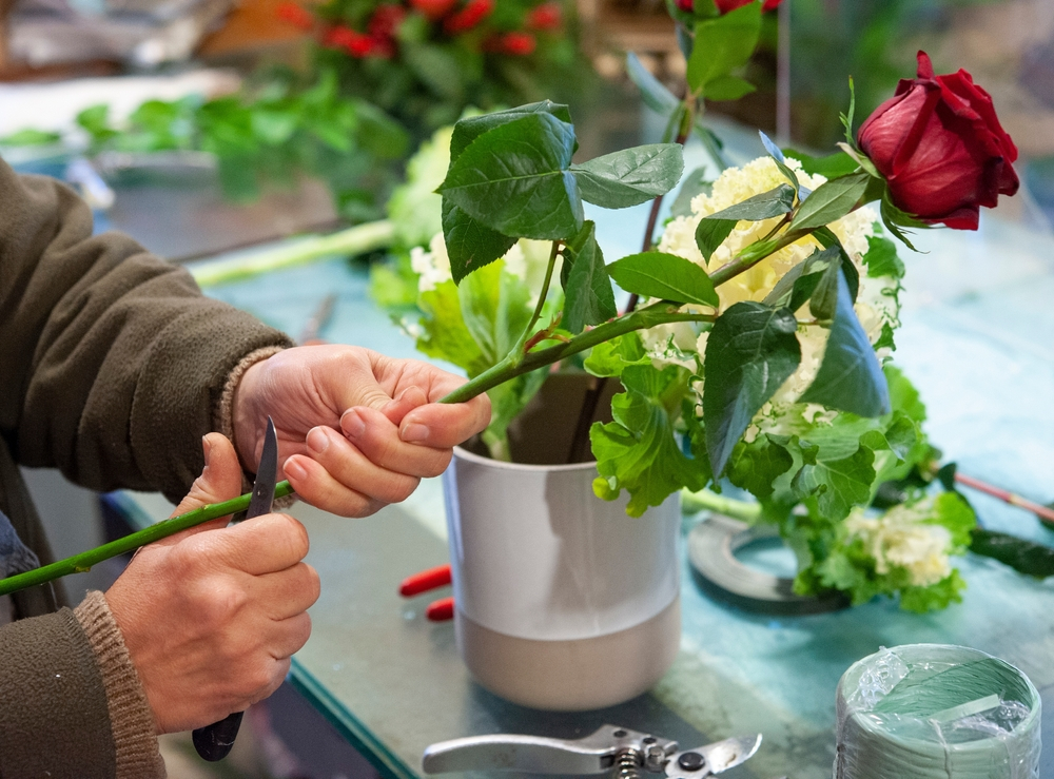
Range to the white ceramic vase @ (x=560, y=583)? Answer: 878 millimetres
Please verify whether the lens is less than 1400 millimetres from the spot at (x=475, y=184). Return a boolean. Answer: True
So how far away from us is the spot at (x=576, y=618) in this picture? Answer: 885 millimetres
Can you tell how far the spot at (x=860, y=376) is from the camera? Answer: 682 millimetres
camera to the spot at (x=379, y=627) distance pls Answer: 1024 millimetres
